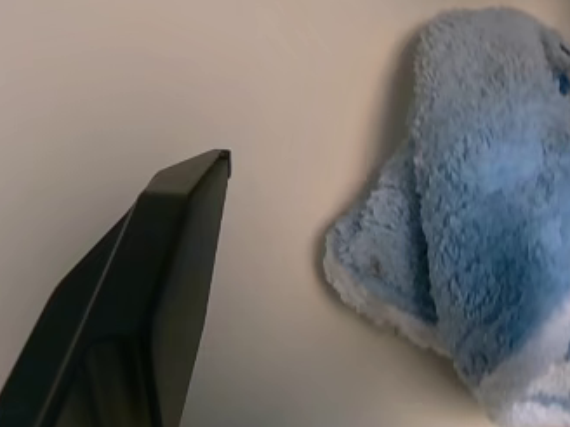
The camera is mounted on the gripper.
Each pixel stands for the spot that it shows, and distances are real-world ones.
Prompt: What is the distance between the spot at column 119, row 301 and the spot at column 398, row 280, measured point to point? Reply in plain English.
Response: The distance separating the spot at column 119, row 301 and the spot at column 398, row 280 is roughly 0.137 m.

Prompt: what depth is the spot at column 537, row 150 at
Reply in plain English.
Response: The camera is separated from the spot at column 537, row 150 by 0.187 m.

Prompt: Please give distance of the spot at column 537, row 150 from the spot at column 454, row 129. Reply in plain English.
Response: distance from the spot at column 537, row 150 to the spot at column 454, row 129 is roughly 0.024 m

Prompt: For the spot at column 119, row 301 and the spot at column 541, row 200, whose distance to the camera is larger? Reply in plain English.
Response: As for the spot at column 119, row 301 and the spot at column 541, row 200, the farther away is the spot at column 541, row 200.

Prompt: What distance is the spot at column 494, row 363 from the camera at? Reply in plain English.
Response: The camera is separated from the spot at column 494, row 363 by 0.181 m.

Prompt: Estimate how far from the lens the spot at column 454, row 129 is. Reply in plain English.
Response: The spot at column 454, row 129 has a depth from the camera of 0.194 m.

